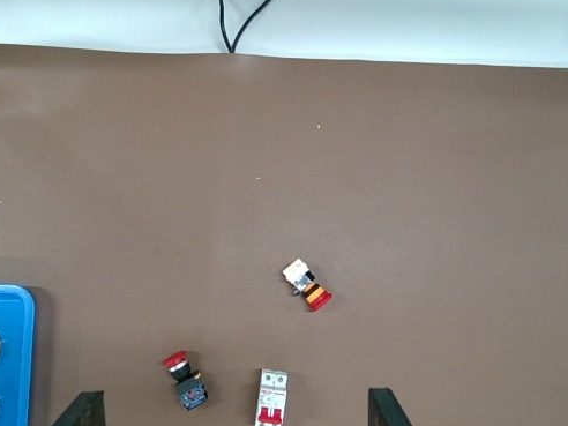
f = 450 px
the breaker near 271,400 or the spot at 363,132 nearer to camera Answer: the breaker near 271,400
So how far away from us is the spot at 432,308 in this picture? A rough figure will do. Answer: approx. 676 millimeters
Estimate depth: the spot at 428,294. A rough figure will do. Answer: approx. 679 millimeters
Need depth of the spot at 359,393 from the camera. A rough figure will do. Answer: approx. 652 millimeters
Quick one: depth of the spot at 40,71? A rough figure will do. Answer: approx. 713 millimeters
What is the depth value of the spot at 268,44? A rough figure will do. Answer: approx. 736 millimeters
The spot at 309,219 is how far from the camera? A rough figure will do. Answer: approx. 690 millimeters
